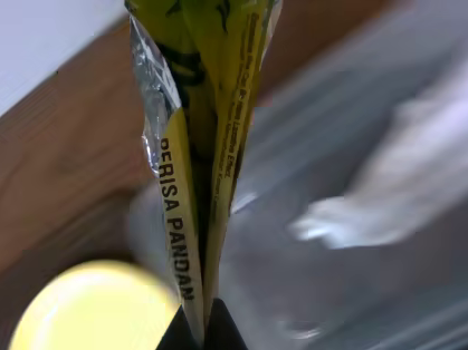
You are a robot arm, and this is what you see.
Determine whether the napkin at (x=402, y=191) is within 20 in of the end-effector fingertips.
Yep
